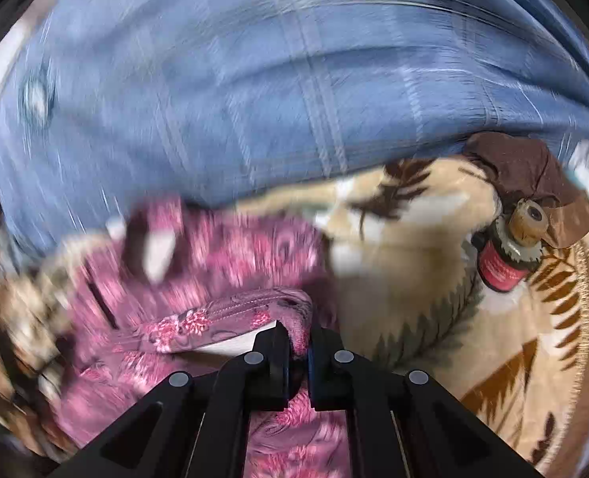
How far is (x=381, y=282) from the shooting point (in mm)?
193

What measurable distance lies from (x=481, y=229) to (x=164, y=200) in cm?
34.8

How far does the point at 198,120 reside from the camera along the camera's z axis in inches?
8.14

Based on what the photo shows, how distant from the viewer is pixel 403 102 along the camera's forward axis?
0.555 feet

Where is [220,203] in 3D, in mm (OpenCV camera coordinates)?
(-85, -41, 270)

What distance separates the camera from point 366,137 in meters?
0.196

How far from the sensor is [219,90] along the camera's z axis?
187 millimetres

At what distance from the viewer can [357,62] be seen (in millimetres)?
159

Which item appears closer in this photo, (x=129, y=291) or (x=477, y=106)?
(x=477, y=106)

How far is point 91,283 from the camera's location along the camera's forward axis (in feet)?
0.842

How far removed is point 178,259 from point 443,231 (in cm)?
25.9

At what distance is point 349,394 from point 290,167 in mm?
203

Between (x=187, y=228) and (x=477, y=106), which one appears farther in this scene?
(x=187, y=228)

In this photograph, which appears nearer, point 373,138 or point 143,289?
point 373,138

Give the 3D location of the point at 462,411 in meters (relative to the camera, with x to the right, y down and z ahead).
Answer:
(0.051, 0.051, 0.046)

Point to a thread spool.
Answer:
(506, 260)

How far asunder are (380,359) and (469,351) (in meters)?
0.078

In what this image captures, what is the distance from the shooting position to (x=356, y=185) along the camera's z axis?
8.70 inches
